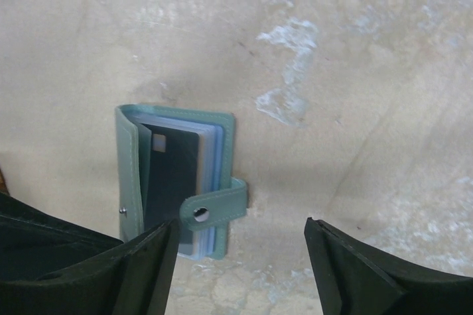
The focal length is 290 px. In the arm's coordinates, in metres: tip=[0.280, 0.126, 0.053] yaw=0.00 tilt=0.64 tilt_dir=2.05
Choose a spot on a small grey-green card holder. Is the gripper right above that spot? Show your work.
Small grey-green card holder: at (224, 202)
Going straight down, the gripper lands at: (265, 205)
Gap right in the image ≈ -0.022 m
Gap up in the image ≈ 0.005 m
Image right, in the arm's axes = (cos(yaw), sin(yaw)) = (cos(0.00), sin(0.00)) = (1.000, 0.000)
Image up, in the arm's axes = (-sin(yaw), cos(yaw)) = (0.000, 1.000)
Move = gap right × image right + gap up × image up = -0.022 × (1.000, 0.000) + 0.005 × (0.000, 1.000) = (-0.022, 0.005) m
New position = tip + move = (0.280, 0.126) + (-0.022, 0.005) = (0.258, 0.131) m
Distance to move = √((-0.022)² + 0.005²) = 0.023 m
Lined up (within 0.02 m)? 0.023 ≥ 0.02, so no
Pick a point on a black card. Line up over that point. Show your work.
Black card: at (174, 158)
Going straight down, the gripper lands at: (265, 205)
Gap right in the image ≈ -0.056 m
Gap up in the image ≈ 0.031 m
Image right, in the arm's axes = (cos(yaw), sin(yaw)) = (cos(0.00), sin(0.00)) = (1.000, 0.000)
Image up, in the arm's axes = (-sin(yaw), cos(yaw)) = (0.000, 1.000)
Move = gap right × image right + gap up × image up = -0.056 × (1.000, 0.000) + 0.031 × (0.000, 1.000) = (-0.056, 0.031) m
New position = tip + move = (0.280, 0.126) + (-0.056, 0.031) = (0.224, 0.157) m
Distance to move = √((-0.056)² + 0.031²) = 0.064 m
Lined up before the move (within 0.02 m)? 0.064 ≥ 0.02, so no
